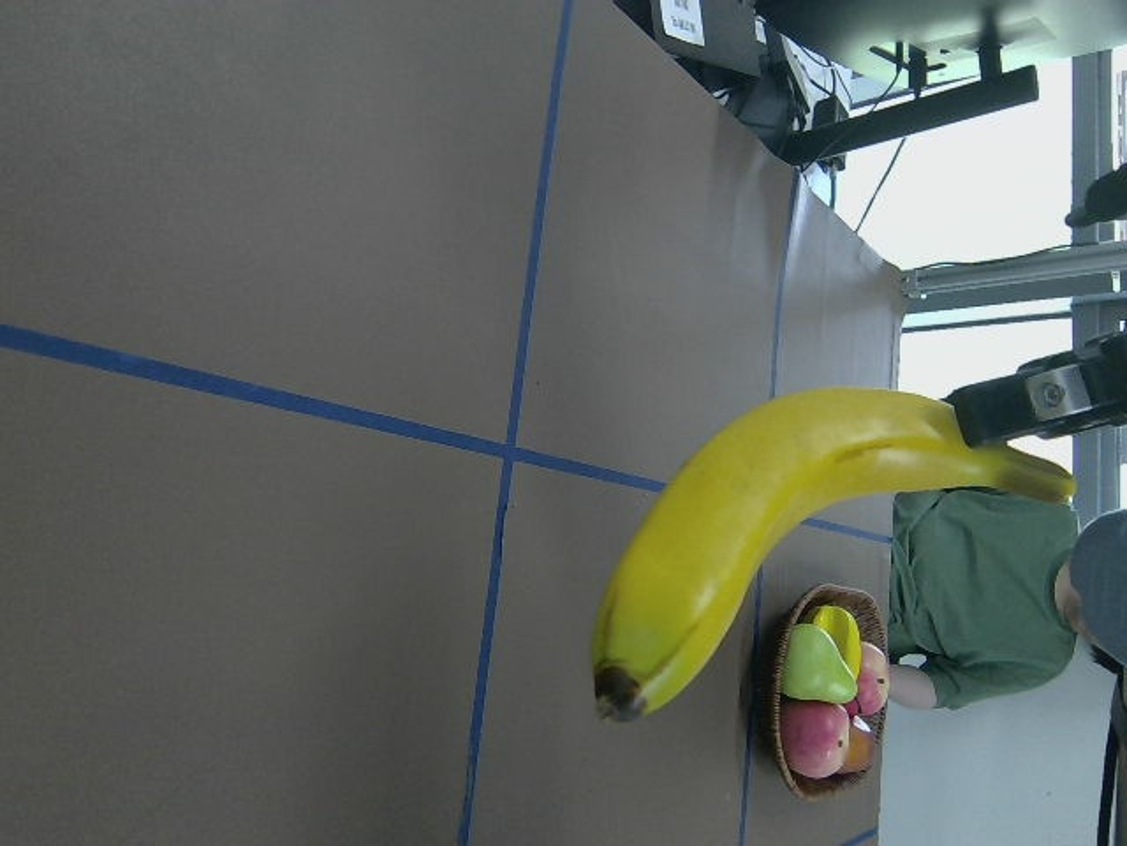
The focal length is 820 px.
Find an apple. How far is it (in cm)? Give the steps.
Position in the image: (812, 727)
Endpoints: (815, 700), (815, 778)
Apparent span = 778 - 700 = 78 px
Physical span ≈ 8.3 cm
Depth = focal length · physical span / apparent span = 820 · 8.3 / 78 = 87.3 cm
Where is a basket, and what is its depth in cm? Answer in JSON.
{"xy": [858, 603], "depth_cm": 100.0}
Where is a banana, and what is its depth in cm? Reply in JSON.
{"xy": [807, 450], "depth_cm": 29.1}
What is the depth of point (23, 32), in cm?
36.5
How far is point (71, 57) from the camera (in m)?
0.380
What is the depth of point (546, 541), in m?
0.625
